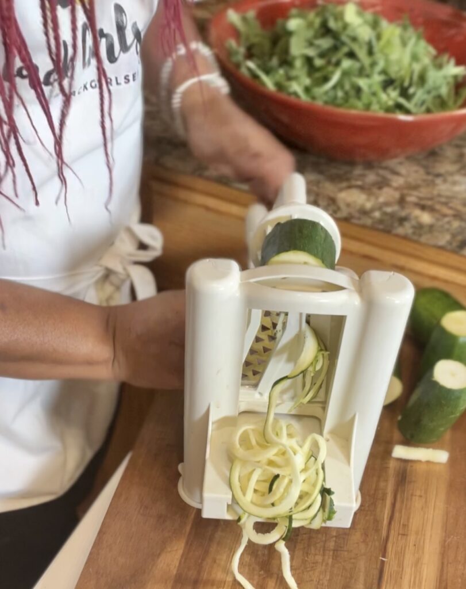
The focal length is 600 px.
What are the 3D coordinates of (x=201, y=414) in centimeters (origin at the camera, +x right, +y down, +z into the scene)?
(-3, 11, 53)

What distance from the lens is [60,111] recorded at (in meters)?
0.61

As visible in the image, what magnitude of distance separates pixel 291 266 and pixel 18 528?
548 mm

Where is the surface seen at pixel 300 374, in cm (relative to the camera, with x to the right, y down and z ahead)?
(6, 7, 52)

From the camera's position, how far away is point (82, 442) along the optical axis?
79 cm

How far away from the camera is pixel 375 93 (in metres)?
0.87

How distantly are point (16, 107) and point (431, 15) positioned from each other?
739mm

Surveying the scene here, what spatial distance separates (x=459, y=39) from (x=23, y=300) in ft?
2.65

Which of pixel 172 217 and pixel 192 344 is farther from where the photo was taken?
pixel 172 217

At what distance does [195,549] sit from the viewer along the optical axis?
0.56 meters

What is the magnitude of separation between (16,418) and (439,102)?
0.74 m

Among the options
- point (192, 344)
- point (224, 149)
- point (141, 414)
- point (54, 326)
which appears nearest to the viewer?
point (192, 344)

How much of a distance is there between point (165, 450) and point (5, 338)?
0.68 feet

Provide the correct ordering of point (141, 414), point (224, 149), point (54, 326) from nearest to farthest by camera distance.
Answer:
1. point (54, 326)
2. point (224, 149)
3. point (141, 414)

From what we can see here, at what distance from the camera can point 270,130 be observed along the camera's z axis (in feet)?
3.00

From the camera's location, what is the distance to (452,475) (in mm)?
645

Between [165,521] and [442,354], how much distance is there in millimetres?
350

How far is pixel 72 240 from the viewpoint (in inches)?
28.1

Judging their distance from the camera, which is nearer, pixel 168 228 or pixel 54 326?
pixel 54 326

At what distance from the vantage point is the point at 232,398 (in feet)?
1.72

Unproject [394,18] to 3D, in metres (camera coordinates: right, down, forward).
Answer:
(0.27, -0.47, 1.02)

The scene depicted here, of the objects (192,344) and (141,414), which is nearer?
(192,344)

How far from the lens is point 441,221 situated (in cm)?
80
